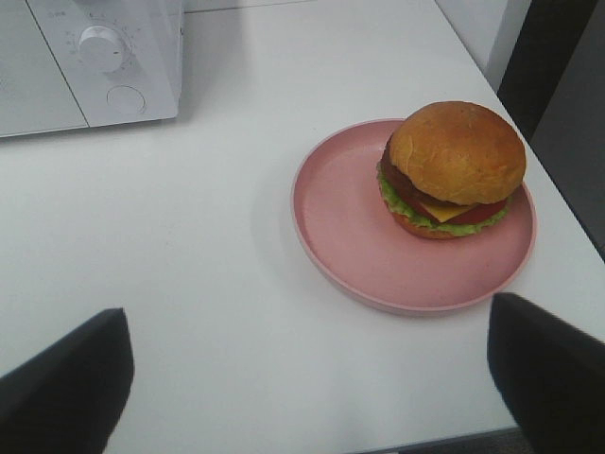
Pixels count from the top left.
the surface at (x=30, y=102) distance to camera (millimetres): 465
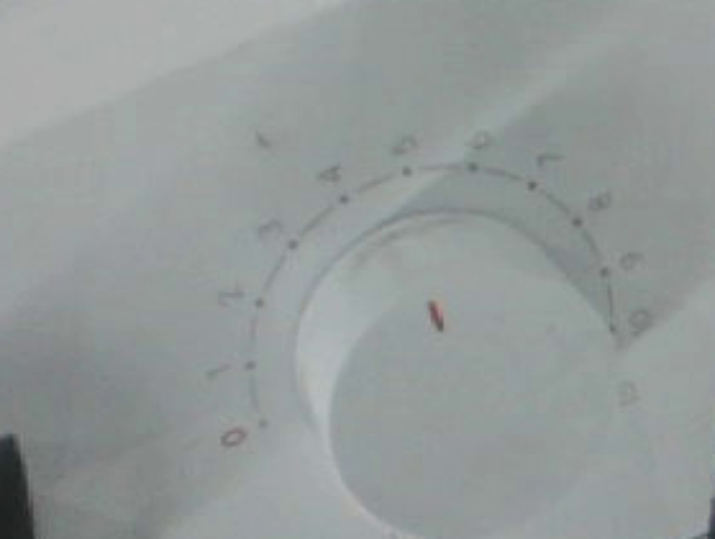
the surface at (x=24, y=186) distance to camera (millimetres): 147
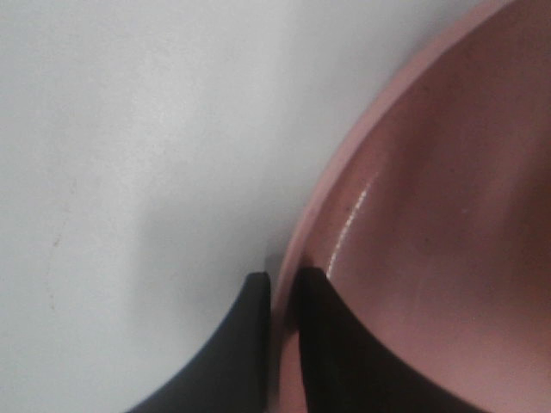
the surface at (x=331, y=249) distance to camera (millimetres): 123
